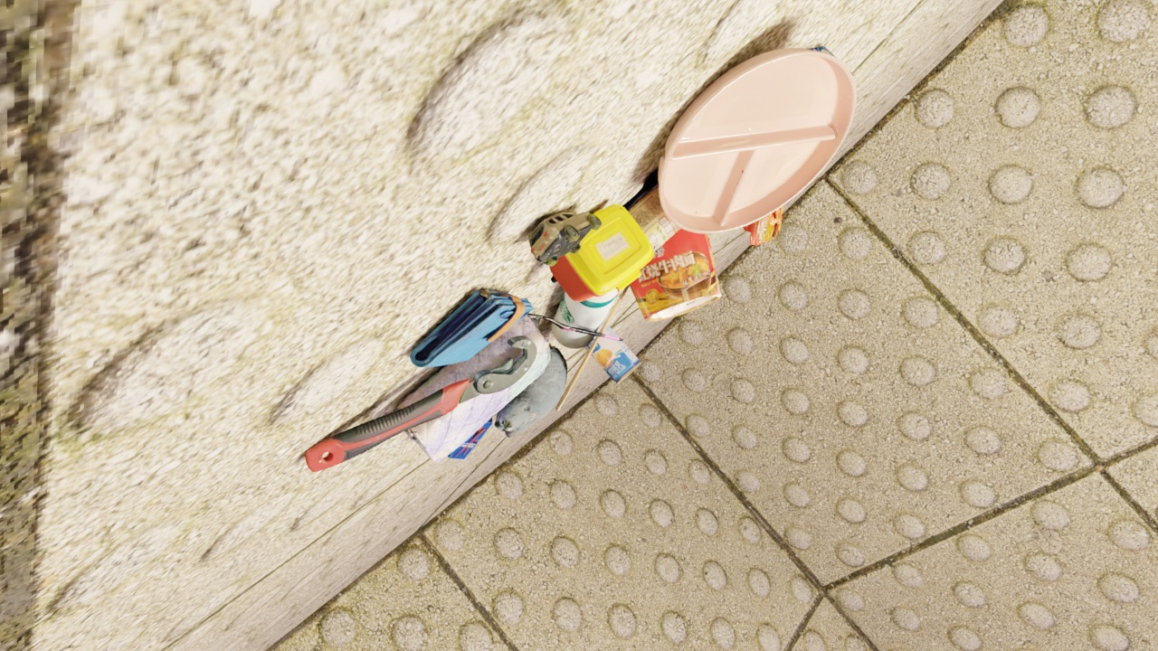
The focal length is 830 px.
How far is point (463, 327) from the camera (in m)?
0.821
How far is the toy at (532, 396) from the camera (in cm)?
121.2
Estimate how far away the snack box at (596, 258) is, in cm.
88.0
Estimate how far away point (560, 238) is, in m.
0.759
